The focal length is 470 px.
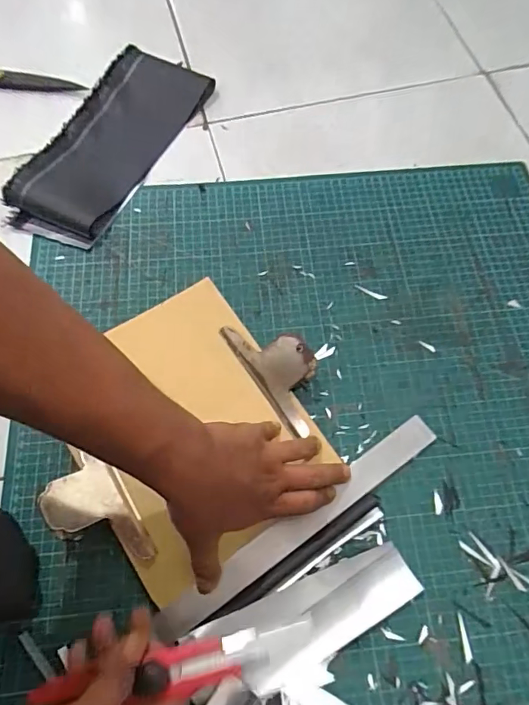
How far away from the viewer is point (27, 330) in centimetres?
23.8

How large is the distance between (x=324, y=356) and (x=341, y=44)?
85.3 cm

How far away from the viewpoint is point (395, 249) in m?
0.548

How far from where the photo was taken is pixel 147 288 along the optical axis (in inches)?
20.87

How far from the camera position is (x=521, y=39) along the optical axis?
1.043 m

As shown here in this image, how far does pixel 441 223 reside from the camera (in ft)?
1.841

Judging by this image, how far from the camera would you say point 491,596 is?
39.2 centimetres

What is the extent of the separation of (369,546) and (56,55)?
4.539 feet

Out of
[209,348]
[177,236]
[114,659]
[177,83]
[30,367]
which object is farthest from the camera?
[177,83]

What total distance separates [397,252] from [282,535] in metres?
0.337

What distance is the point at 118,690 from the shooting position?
277 millimetres

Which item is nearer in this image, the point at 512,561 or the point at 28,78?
the point at 512,561

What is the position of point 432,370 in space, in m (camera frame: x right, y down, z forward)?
(0.171, 0.018, 0.479)

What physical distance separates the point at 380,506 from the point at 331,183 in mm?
378

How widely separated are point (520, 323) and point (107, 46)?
1102mm

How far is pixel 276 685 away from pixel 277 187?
510 millimetres

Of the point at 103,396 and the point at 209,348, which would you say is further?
the point at 209,348

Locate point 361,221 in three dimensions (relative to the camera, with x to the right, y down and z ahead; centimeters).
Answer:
(11.4, -15.4, 56.2)

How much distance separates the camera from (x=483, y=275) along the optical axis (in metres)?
0.532

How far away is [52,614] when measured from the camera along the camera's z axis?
15.20 inches

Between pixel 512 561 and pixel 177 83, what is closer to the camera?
pixel 512 561

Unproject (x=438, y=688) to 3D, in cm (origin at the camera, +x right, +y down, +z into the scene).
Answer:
(13.8, 26.7, 36.4)

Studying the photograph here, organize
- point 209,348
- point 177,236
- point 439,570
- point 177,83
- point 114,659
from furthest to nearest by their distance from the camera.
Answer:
point 177,83 > point 177,236 > point 209,348 > point 439,570 > point 114,659
